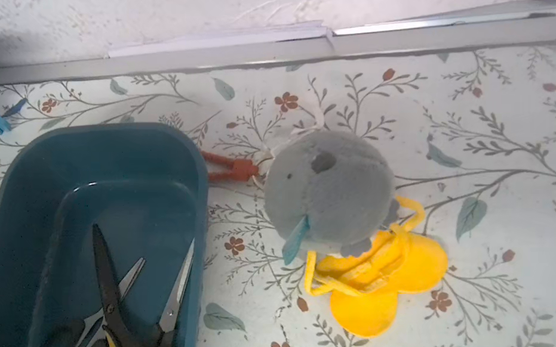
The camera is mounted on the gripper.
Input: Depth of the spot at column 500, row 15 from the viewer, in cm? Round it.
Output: Around 41 cm
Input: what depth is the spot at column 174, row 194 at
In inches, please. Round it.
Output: Around 13 in
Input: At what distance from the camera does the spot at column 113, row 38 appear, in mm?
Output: Around 420 mm
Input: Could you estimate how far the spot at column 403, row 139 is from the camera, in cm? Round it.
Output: Around 35 cm
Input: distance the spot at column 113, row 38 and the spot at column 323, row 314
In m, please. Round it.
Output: Around 0.33 m
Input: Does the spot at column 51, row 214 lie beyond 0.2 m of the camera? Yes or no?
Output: Yes
